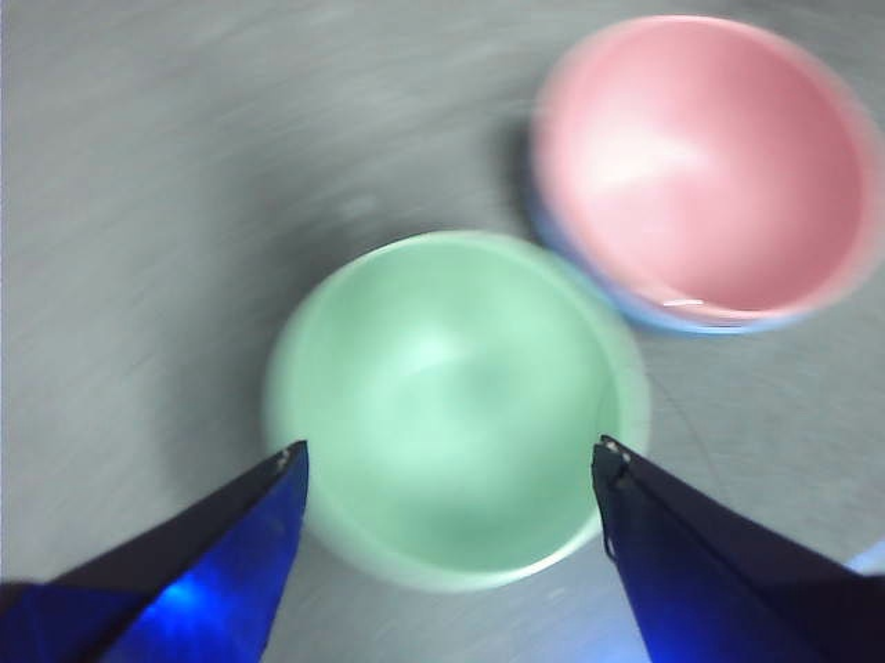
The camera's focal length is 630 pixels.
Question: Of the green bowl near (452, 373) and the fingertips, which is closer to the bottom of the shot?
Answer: The fingertips

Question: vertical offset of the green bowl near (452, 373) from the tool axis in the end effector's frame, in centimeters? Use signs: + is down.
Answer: 6.7

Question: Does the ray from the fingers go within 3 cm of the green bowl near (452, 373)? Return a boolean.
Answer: False

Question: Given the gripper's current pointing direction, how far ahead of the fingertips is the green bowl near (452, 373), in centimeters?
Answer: 20.2

